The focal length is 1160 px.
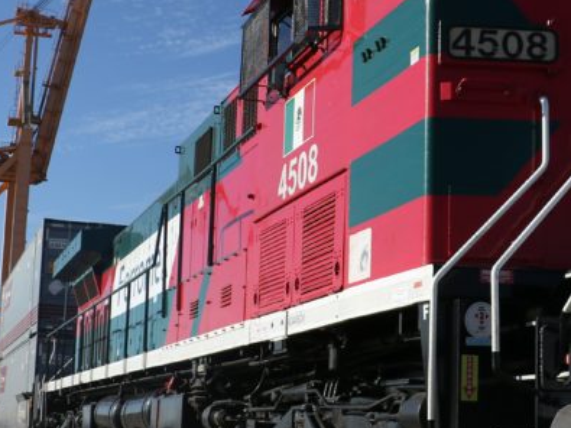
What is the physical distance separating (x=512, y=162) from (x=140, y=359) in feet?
22.1

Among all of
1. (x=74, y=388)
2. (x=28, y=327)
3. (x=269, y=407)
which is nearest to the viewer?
(x=269, y=407)

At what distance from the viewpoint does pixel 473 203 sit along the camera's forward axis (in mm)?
5347

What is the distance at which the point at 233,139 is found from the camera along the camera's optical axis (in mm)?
9091

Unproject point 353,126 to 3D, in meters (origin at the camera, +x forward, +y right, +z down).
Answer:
(6.23, 0.37, -0.47)

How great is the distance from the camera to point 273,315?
23.6ft

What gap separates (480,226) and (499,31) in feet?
3.09

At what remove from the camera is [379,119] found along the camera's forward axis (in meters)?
5.90

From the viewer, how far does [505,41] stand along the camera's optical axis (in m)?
5.49

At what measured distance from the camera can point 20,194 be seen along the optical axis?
37.7 metres

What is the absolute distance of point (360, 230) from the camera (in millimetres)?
6044

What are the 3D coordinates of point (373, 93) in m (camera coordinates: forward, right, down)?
(5.99, 0.46, -0.62)

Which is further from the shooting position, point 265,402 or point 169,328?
point 169,328

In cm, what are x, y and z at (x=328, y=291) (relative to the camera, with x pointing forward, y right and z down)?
(642, 24, 43)

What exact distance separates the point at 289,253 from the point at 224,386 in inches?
83.3

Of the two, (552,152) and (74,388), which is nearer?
(552,152)

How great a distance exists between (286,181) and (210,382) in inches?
89.8

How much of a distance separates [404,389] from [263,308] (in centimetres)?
210

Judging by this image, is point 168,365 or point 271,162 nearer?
point 271,162

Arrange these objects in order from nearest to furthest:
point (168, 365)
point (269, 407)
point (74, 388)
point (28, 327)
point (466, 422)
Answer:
point (466, 422) → point (269, 407) → point (168, 365) → point (74, 388) → point (28, 327)

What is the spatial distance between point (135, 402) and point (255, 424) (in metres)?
3.59

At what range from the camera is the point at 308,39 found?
259 inches

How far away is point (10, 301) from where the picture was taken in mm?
24526
